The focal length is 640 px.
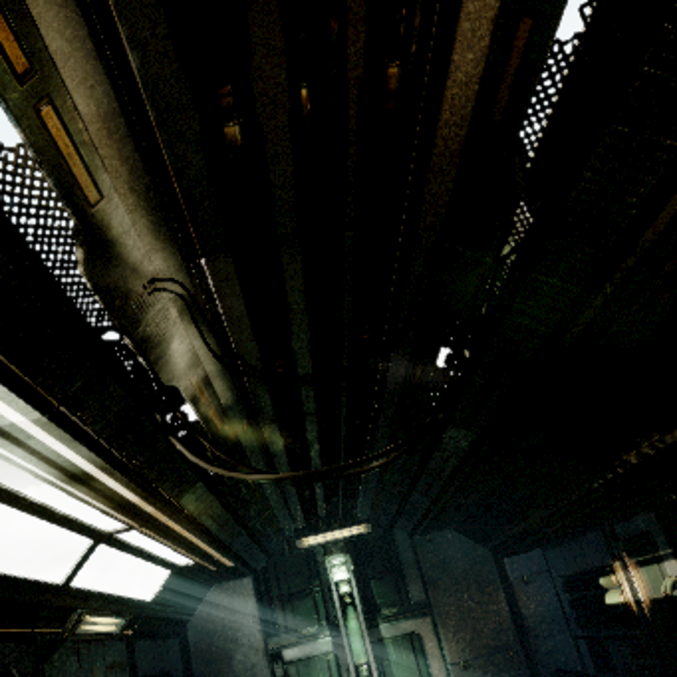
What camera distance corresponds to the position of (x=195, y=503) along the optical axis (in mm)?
7234

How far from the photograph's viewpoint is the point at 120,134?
117 inches

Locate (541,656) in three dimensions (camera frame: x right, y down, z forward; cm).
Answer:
(424, 670, 1276)

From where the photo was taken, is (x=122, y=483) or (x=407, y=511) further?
(x=407, y=511)

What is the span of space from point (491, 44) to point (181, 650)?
43.2ft

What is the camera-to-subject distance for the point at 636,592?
10011mm

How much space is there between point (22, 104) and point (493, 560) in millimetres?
13342

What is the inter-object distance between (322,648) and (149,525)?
746cm

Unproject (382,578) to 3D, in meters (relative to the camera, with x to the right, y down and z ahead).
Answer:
(0.95, 5.33, 13.46)

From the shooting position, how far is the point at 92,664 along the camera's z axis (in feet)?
26.2

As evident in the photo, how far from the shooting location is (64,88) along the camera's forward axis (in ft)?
8.85

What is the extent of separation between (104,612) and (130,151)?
23.5ft

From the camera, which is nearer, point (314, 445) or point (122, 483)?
point (122, 483)

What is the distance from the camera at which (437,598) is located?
43.5ft

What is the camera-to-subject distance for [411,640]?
42.3 ft

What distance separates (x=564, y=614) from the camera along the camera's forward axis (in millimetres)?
13051

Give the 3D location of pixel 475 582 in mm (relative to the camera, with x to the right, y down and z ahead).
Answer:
(2976, 5377, 13408)

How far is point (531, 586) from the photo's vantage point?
13.4 metres

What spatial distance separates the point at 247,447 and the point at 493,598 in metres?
8.49

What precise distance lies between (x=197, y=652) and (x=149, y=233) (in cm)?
1181

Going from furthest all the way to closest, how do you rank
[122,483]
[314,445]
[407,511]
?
[407,511]
[314,445]
[122,483]

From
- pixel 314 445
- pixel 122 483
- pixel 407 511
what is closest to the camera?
pixel 122 483
